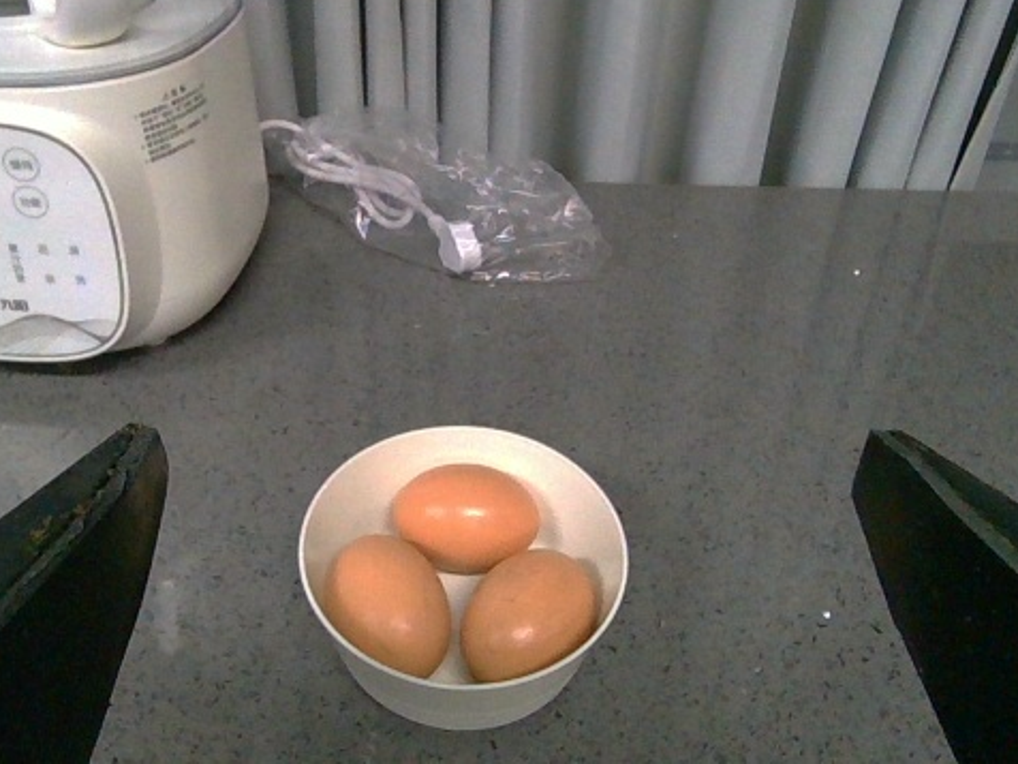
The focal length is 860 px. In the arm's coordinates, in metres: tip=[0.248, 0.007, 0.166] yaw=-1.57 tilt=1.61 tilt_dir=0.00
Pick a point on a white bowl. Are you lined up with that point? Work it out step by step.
White bowl: pixel (469, 703)
Going straight down, the gripper lands: below the image
Offset right in the image ≈ 0.000 m
Offset up in the image ≈ 0.095 m
Image right, in the arm's axes = (cos(yaw), sin(yaw)) = (cos(-1.57), sin(-1.57)) = (0.001, -1.000)
Image up, in the arm's axes = (-sin(yaw), cos(yaw)) = (1.000, 0.001)
Move = offset right * image right + offset up * image up = 0.000 * (0.001, -1.000) + 0.095 * (1.000, 0.001) = (0.095, 0.000) m
New position = tip + move = (0.248, 0.007) + (0.095, 0.000) = (0.343, 0.007) m
Distance to move = sqrt(0.095^2 + 0.000^2) = 0.095 m
Lined up (within 0.02 m)? 0.095 >= 0.02, so no
